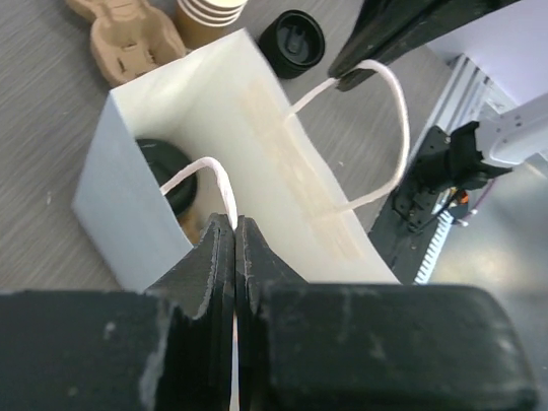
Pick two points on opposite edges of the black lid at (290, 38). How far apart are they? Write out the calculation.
True size ≈ 8.6 cm
Edges: (277, 18), (310, 68)
Apparent size = √((310 − 277)² + (68 − 18)²) = 60 px
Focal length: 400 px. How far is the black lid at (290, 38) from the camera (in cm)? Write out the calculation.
Depth = focal length × true size / apparent size = 400 × 8.6 / 60 = 57.3 cm
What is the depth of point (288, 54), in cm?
58.9
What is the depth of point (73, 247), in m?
0.461
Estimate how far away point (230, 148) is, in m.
0.329
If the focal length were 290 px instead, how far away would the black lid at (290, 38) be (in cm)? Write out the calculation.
Depth = focal length × true size / apparent size = 290 × 8.6 / 60 = 41.6 cm
